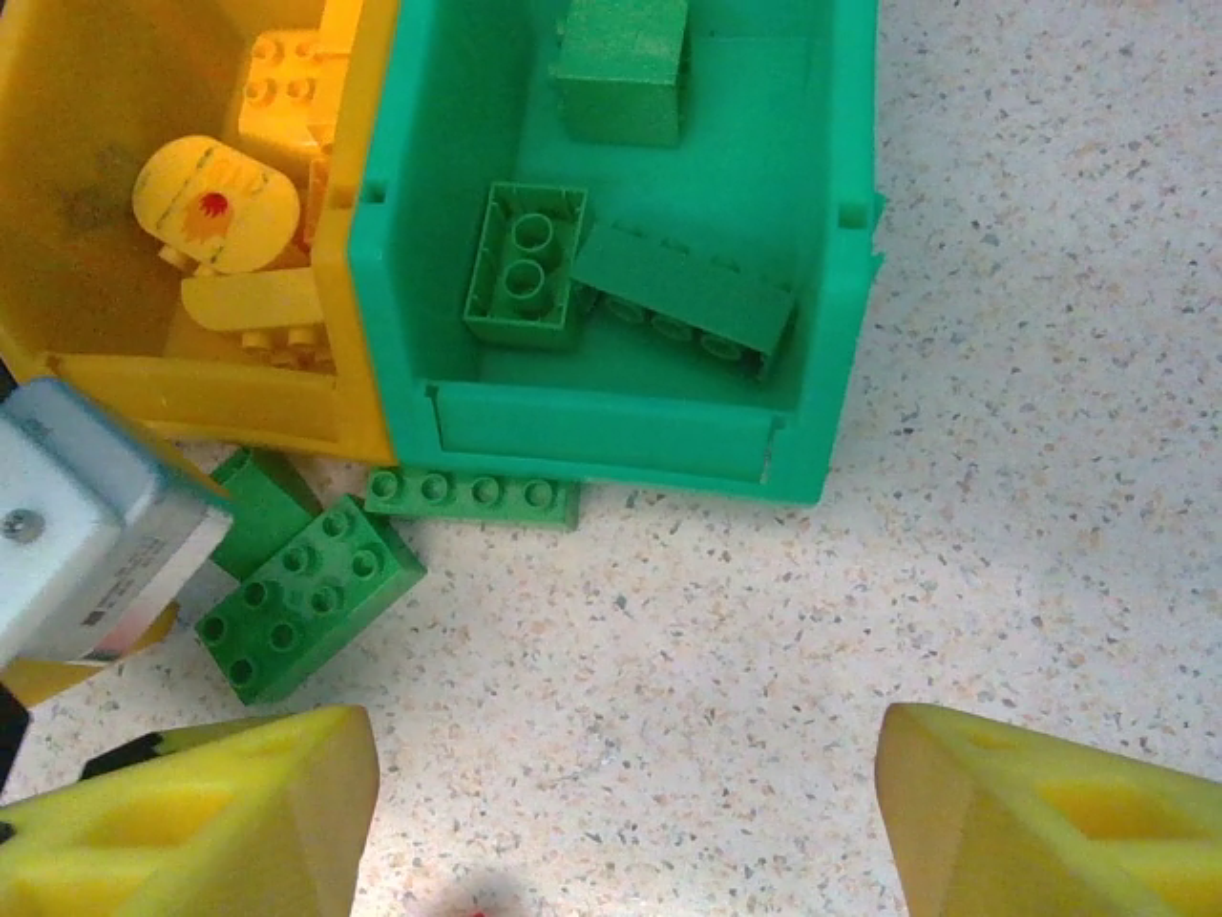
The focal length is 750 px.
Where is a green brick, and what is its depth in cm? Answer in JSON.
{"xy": [294, 612], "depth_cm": 22.4}
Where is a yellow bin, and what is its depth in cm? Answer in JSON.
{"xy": [104, 77], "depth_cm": 23.5}
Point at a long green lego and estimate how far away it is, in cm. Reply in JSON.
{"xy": [277, 505], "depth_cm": 23.0}
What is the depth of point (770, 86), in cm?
25.7
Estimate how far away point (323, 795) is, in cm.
7.7
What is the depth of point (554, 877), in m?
0.216
